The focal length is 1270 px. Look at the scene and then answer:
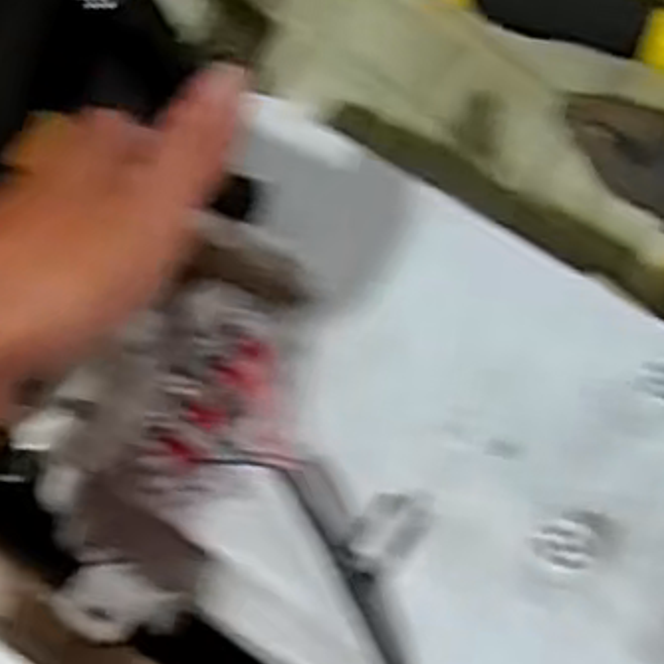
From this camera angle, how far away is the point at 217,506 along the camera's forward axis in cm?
40.7

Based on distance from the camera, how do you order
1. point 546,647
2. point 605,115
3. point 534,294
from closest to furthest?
point 546,647 → point 534,294 → point 605,115

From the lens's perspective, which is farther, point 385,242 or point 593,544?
point 385,242

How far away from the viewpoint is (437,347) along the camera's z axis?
423 mm

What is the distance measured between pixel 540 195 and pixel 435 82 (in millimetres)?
61

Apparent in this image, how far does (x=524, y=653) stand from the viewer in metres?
0.378

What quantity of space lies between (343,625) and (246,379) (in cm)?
8.6

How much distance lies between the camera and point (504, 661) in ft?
1.240

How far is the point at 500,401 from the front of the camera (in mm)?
413

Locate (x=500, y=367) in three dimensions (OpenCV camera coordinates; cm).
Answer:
(5.6, 1.2, 41.8)

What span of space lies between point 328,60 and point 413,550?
213mm

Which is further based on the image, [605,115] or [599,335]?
[605,115]

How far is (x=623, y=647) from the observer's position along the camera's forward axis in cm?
37.5

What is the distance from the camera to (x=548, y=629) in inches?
14.94

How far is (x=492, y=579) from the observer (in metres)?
0.388

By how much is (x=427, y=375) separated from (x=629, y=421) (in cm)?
6.8

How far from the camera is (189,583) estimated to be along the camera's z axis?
16.23 inches

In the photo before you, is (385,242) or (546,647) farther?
(385,242)

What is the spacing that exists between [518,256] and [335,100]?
0.397 ft

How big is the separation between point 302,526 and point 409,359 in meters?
0.067

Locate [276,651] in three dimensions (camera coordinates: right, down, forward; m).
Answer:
(-0.018, 0.102, 0.404)

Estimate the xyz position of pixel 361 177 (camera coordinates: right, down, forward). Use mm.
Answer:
(11, -53, 448)

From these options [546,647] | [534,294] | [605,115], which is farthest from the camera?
[605,115]
